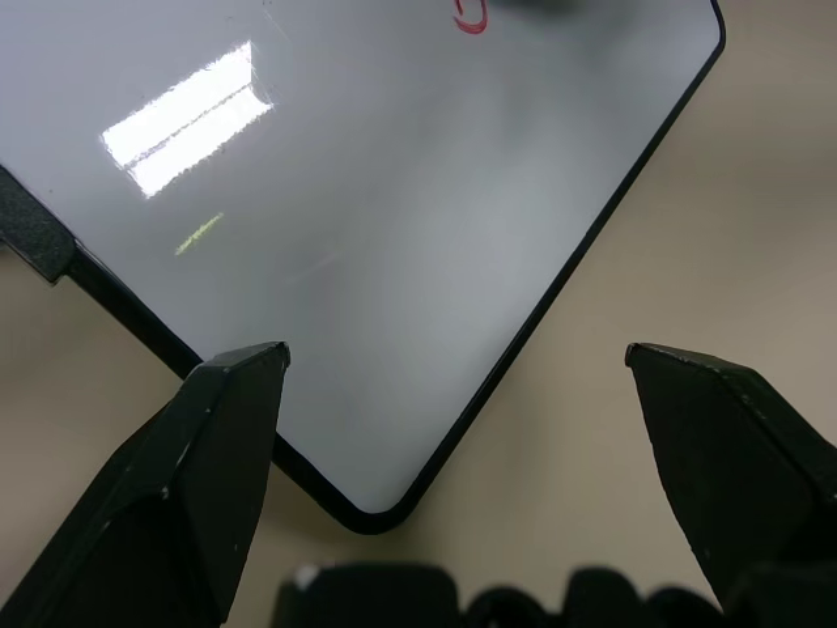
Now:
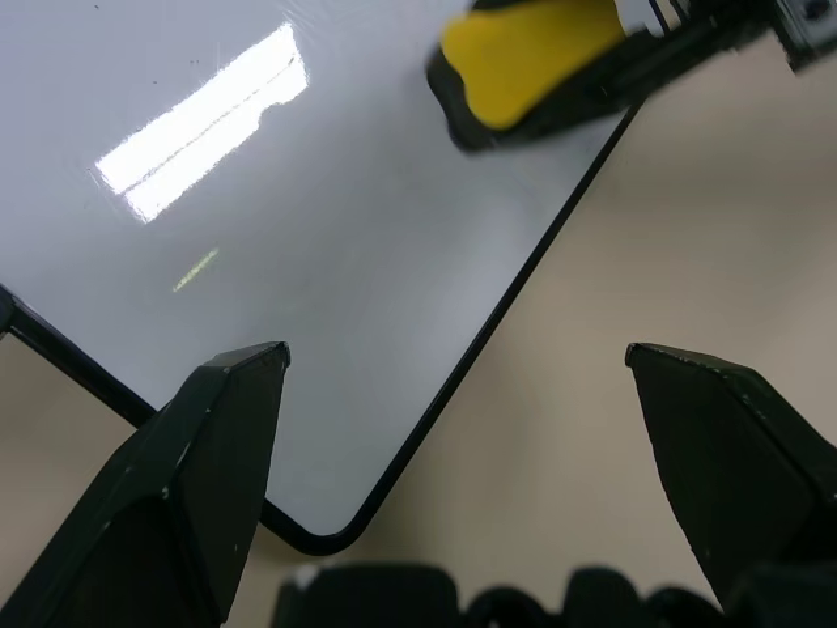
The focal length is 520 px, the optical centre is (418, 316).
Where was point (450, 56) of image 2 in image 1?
moved
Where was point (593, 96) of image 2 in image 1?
moved
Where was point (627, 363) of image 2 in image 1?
on the gripper
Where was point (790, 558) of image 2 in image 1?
on the gripper
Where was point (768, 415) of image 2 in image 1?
on the gripper
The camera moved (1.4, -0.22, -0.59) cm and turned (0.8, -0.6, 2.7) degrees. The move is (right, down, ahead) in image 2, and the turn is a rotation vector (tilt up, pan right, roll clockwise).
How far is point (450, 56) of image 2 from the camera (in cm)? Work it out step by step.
Same point in image 1: it moved, so can't triangulate
Estimated depth: about 15.5 cm
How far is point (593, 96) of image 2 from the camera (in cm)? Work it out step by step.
Same point in image 1: it moved, so can't triangulate
Estimated depth: about 15.0 cm
